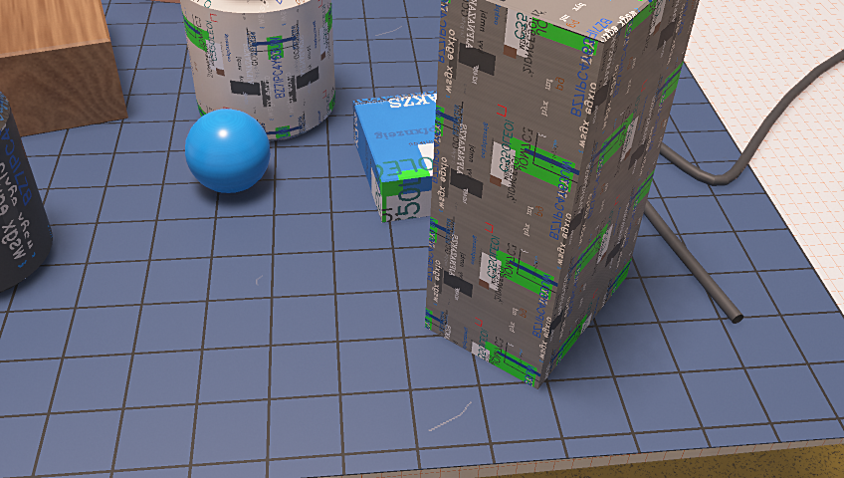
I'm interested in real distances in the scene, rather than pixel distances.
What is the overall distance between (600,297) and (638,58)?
0.133 m

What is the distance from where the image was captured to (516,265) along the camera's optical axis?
13.16 inches

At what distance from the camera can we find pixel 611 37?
0.262 metres

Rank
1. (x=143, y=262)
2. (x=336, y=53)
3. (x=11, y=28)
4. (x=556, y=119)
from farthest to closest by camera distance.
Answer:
1. (x=336, y=53)
2. (x=11, y=28)
3. (x=143, y=262)
4. (x=556, y=119)

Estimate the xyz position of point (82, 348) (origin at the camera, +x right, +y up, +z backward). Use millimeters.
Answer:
(-146, -47, -378)

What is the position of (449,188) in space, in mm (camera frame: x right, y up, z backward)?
(10, 19, -333)

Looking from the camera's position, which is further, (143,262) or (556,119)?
(143,262)

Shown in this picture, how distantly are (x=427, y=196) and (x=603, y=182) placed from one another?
13.6 centimetres

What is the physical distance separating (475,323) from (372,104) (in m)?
0.160

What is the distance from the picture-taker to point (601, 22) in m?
0.266

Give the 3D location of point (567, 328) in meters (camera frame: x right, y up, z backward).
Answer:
(0.061, -0.037, -0.367)

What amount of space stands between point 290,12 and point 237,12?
0.026 m

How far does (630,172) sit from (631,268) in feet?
0.301

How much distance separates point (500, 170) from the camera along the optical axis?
31.2 cm

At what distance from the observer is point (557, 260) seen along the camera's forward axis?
0.319m

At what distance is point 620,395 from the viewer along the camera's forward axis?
0.368m

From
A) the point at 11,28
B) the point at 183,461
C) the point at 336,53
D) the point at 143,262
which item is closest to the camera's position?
the point at 183,461

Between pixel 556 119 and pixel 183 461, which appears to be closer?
pixel 556 119

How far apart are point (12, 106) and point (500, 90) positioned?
308 mm

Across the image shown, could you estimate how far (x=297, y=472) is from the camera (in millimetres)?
336

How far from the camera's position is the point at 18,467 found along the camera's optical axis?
0.333m

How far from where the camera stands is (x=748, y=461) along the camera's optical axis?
3.882 feet

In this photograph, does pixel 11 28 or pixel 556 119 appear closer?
pixel 556 119
